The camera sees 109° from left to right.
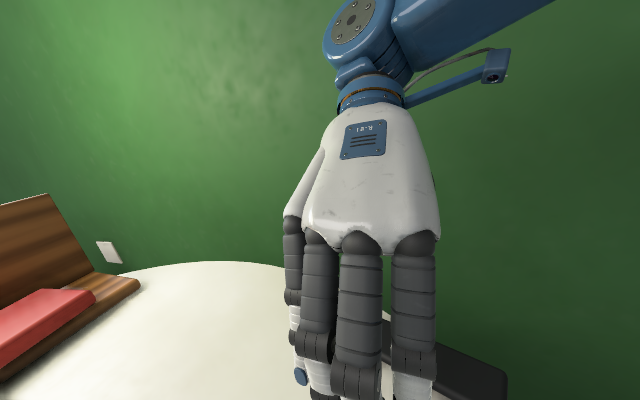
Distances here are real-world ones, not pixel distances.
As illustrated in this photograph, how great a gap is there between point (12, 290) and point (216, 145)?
0.506 m

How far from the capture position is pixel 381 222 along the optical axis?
0.423 ft

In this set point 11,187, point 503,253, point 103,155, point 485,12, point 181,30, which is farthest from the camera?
point 11,187

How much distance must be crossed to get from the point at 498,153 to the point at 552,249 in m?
0.246

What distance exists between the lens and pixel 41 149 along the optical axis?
3.532ft

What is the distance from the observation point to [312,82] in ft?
1.755

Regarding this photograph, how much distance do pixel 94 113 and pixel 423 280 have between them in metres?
1.207

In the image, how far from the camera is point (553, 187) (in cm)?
45.0

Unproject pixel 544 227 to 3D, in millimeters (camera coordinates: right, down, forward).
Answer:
(473, 58, 481)

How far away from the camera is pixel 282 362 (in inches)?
10.92

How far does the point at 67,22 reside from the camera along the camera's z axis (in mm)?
728

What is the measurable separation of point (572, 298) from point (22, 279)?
3.751 ft

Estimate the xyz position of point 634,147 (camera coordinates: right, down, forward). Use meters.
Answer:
(0.538, -0.090, 0.390)

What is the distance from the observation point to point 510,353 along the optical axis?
0.618 m

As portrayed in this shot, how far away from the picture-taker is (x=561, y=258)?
1.612 feet

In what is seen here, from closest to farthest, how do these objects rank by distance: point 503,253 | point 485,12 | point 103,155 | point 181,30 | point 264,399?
point 485,12 → point 264,399 → point 503,253 → point 181,30 → point 103,155

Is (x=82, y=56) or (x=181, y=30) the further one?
(x=82, y=56)

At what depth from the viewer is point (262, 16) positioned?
51.9cm

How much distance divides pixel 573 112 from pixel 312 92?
49.5 cm

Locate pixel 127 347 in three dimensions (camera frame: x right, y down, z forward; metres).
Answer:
(-0.286, 0.219, 0.340)

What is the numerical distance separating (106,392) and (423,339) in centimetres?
39.0

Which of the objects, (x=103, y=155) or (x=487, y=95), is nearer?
(x=487, y=95)

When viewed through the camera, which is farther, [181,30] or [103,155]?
[103,155]
